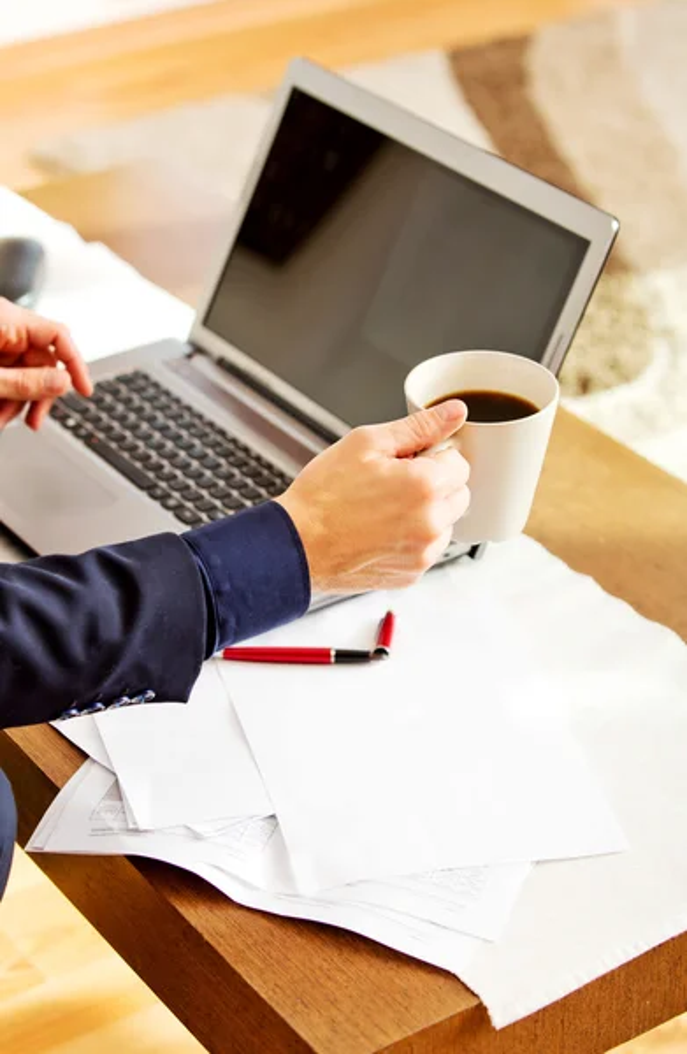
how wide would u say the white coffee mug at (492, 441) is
approximately 0.07m
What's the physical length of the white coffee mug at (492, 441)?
approximately 0.11m
